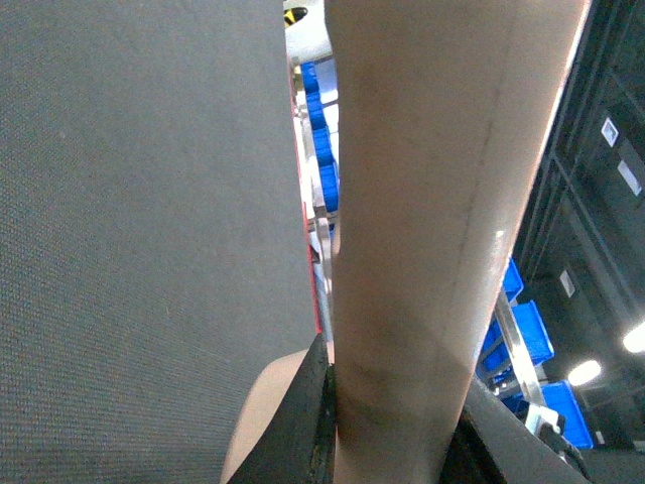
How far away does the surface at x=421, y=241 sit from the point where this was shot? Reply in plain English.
From where the picture was taken, the surface at x=421, y=241 is about 5.8 cm away.
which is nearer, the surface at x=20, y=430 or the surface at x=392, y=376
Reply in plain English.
Of the surface at x=20, y=430 and the surface at x=392, y=376, the lower depth value goes to the surface at x=392, y=376.
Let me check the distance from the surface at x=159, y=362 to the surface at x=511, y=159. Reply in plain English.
The direct distance between the surface at x=159, y=362 and the surface at x=511, y=159 works out to 25.2 cm.
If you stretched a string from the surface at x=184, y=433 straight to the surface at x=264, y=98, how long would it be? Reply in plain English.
The surface at x=264, y=98 lies at a distance from the surface at x=184, y=433 of about 54.8 cm.
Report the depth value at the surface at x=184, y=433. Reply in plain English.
As far as I can tell, the surface at x=184, y=433 is 25.8 cm from the camera.
